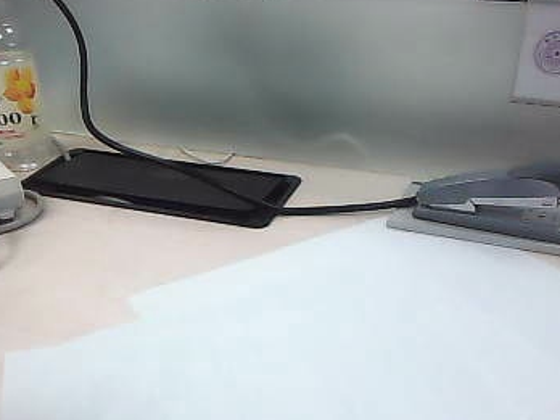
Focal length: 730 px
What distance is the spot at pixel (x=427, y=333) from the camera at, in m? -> ~0.490 meters
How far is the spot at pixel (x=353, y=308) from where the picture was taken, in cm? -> ~51.9 centimeters
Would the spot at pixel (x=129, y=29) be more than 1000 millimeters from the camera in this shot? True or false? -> false
